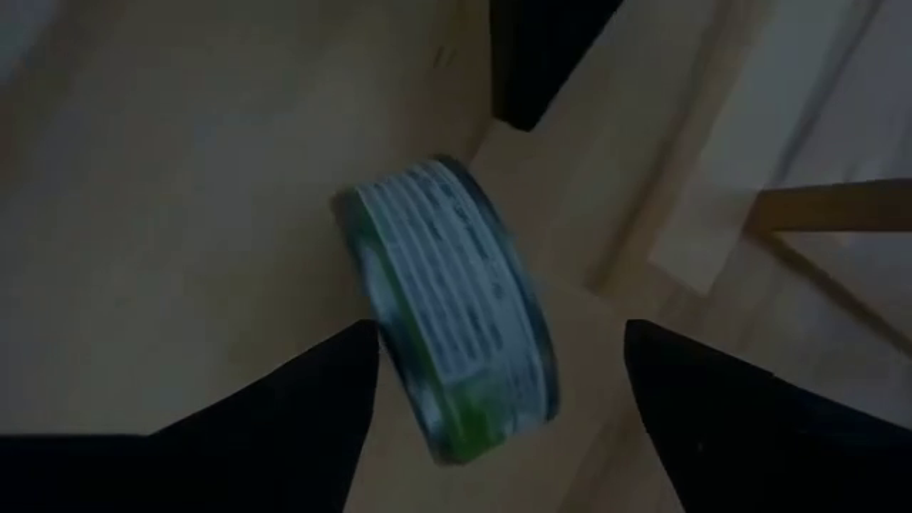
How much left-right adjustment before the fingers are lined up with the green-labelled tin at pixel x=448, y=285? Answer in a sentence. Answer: To be in line with the green-labelled tin at pixel x=448, y=285, the fingertips should slide 1.3 cm to the left.
